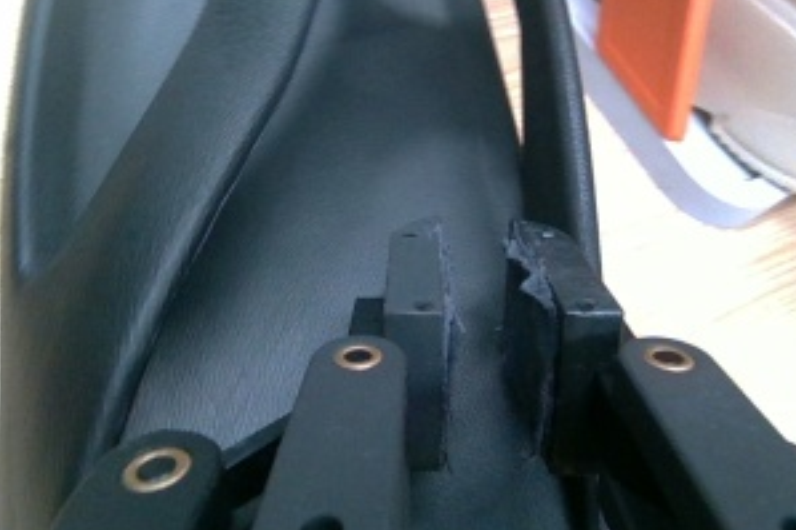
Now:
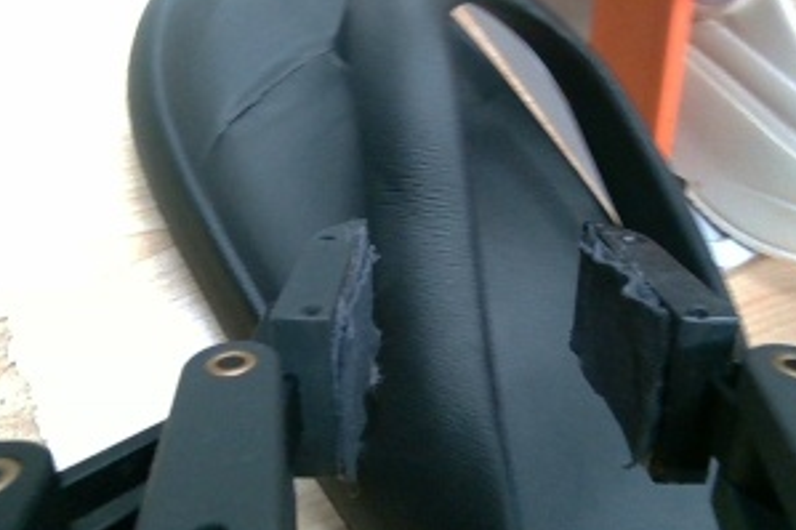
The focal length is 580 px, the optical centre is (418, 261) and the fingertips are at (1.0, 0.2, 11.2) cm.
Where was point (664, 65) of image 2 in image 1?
out of view
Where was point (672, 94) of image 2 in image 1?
[701, 5]
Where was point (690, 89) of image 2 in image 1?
[720, 3]
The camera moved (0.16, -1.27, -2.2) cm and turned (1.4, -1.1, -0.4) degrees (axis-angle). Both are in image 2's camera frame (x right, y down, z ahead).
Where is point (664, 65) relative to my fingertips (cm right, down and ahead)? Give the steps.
In image 1: out of view, so can't triangulate
Estimated depth ≈ 16.8 cm
Right of the camera = (x - centre x) × depth / focal length = (664 - 418) × 16.8 / 580 = 7.1 cm
Down from the camera = (y - centre y) × depth / focal length = (65 - 261) × 16.8 / 580 = -5.7 cm
Offset = (right, down, depth) - fingertips = (7.1, -5.7, 16.8) - (1.0, 0.2, 11.2) = (6.1, -5.9, 5.6) cm
If I closed now, would that point be between the fingertips? no
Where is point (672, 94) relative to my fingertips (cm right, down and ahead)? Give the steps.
In image 1: (701, 5)
Lens distortion: small
Corrected for the turn = (701, 5) rotated by (-1.4, 1.1, 0.4) degrees = (714, 21)
Shift in y = 21 - 94 = -73 px
Pixels from centre = 21 - 261 = -240 px
Depth = (focal length × move down - pixels from centre × move ahead) / shift = (580 × (-1.27) - (-240) × (-2.2)) / (-73) = (-736.6 - 528) / (-73) = -1264.6 / (-73) = 17.3 cm
Right of the camera = (x - centre x) × depth / focal length = (672 - 418) × 17.3 / 580 = 7.6 cm
Down from the camera = (y - centre y) × depth / focal length = (94 - 261) × 17.3 / 580 = -5.0 cm
Offset = (right, down, depth) - fingertips = (7.6, -5.0, 17.3) - (1.0, 0.2, 11.2) = (6.6, -5.2, 6.1) cm
If I closed now, would that point be between the fingertips? no
